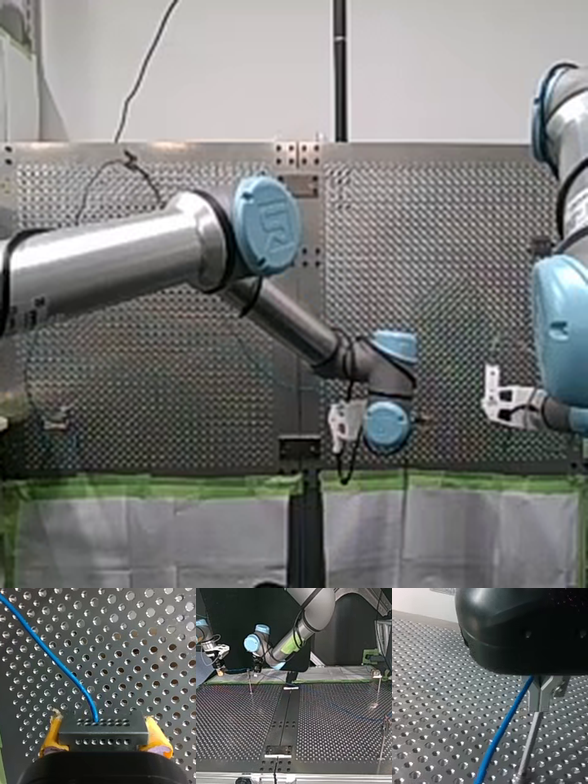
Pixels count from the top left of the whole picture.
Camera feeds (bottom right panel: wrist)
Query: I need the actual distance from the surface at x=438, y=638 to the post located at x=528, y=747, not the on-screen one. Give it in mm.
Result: 384 mm.
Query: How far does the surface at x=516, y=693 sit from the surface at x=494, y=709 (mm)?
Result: 64 mm.
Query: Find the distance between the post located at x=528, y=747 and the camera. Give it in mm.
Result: 227 mm.
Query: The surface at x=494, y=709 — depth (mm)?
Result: 347 mm.
